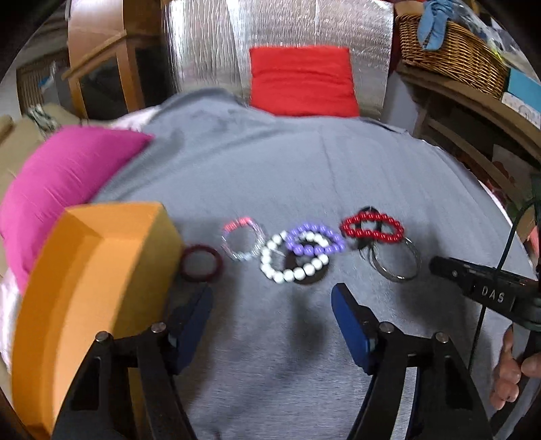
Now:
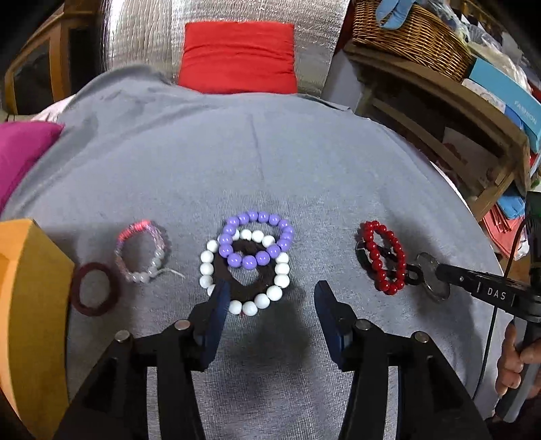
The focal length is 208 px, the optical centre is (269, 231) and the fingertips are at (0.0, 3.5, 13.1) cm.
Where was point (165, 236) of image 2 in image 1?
[264, 230]
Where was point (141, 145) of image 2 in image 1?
[231, 159]
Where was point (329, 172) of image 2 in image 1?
[389, 191]
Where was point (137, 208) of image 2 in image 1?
[238, 208]
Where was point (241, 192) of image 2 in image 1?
[322, 202]
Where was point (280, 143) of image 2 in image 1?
[350, 165]
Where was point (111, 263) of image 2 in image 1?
[217, 246]
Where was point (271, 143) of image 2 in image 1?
[342, 164]
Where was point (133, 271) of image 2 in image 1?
[238, 252]
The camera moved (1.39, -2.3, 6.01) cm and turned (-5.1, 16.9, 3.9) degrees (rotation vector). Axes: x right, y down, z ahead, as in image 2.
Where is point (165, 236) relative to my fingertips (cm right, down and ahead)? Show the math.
In image 1: (264, 230)
Lens distortion: too large to triangulate
Estimated depth ≈ 15.5 cm
Right of the camera ≈ -8.6 cm
Down from the camera ≈ 0.3 cm
From the fingertips = (right, down, depth) - fingertips = (-8.6, 0.3, 15.5) - (0.0, 3.5, 13.1) = (-8.6, -3.2, 2.4) cm
Between the fingers? no
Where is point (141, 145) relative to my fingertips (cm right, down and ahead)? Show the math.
In image 1: (231, 159)
Lens distortion: too large to triangulate
Estimated depth ≈ 23.9 cm
Right of the camera ≈ -18.6 cm
Down from the camera ≈ -12.5 cm
From the fingertips = (right, down, depth) - fingertips = (-18.6, -12.5, 23.9) - (0.0, 3.5, 13.1) = (-18.6, -16.0, 10.8) cm
Between the fingers? no
